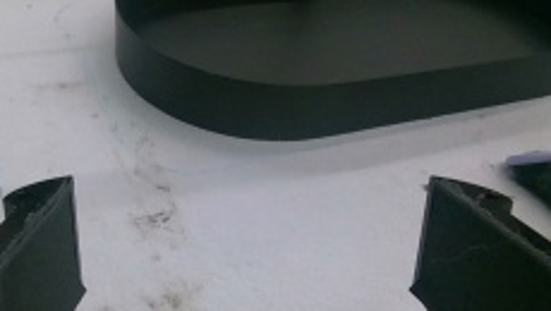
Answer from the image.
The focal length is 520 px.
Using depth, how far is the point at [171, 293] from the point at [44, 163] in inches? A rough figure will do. Just about 3 in.
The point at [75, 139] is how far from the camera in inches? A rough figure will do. About 9 in from the camera.
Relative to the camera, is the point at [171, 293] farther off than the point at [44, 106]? no
